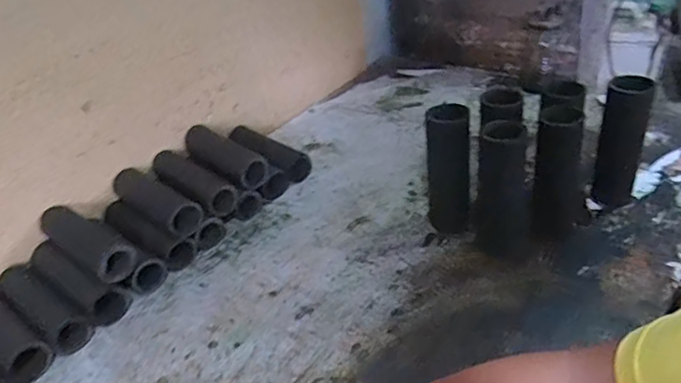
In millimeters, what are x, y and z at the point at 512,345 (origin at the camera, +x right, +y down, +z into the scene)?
(191, 170, 584)

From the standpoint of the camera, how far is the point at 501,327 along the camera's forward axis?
0.609 meters

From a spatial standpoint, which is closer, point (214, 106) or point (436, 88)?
point (214, 106)

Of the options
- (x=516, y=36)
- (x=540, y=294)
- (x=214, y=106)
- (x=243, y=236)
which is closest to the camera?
(x=540, y=294)

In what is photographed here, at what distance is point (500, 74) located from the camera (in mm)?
1085

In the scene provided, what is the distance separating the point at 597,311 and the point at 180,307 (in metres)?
0.523

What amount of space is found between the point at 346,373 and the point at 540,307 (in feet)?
0.783

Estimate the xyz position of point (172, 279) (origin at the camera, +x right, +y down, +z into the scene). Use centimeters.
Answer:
(-24.2, 12.7, 76.1)

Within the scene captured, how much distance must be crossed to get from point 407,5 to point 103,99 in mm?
668

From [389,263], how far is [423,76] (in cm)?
59.3

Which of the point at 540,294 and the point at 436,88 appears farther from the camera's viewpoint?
the point at 436,88

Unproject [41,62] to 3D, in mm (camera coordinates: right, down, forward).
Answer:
(-414, -179, 730)

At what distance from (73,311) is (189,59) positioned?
44.3cm

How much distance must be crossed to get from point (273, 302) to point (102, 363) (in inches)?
8.72

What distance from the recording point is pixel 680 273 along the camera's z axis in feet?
2.078

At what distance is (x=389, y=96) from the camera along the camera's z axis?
113.1 cm

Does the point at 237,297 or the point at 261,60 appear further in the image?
the point at 261,60

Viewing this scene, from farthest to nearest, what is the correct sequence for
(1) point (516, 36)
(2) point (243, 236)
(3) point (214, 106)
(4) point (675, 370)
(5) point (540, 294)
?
1. (1) point (516, 36)
2. (3) point (214, 106)
3. (2) point (243, 236)
4. (5) point (540, 294)
5. (4) point (675, 370)

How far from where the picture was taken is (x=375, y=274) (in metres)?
0.710

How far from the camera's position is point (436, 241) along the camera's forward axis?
0.753 meters

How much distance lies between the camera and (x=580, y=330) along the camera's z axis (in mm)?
578

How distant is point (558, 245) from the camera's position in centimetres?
69.3

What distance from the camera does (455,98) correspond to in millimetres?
1083
